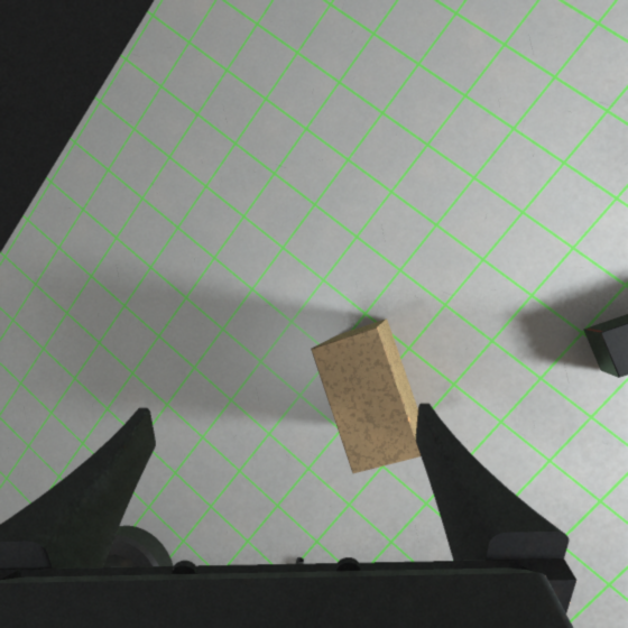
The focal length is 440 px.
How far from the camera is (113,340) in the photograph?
410 millimetres

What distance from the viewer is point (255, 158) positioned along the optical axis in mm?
374

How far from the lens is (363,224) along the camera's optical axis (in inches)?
14.03

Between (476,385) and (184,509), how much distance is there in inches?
11.02

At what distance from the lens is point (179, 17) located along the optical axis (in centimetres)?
38.4

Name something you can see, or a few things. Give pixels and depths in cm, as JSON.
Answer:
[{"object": "box", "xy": [369, 396], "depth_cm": 26.0}]

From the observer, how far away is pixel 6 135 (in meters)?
1.44

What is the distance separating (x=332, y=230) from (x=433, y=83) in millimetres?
136

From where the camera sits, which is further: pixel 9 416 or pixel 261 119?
pixel 9 416

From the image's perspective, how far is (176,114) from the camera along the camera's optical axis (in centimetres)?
38.8

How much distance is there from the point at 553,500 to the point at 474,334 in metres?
0.14

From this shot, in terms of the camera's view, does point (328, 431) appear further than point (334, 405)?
Yes

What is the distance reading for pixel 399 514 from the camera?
359mm

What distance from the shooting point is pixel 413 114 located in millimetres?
345

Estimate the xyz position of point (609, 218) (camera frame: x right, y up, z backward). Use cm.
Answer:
(21.4, 6.9, -31.8)

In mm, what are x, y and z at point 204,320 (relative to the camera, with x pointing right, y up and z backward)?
(-97, -5, -390)

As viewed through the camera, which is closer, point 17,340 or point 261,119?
point 261,119

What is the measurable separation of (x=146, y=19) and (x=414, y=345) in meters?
0.37
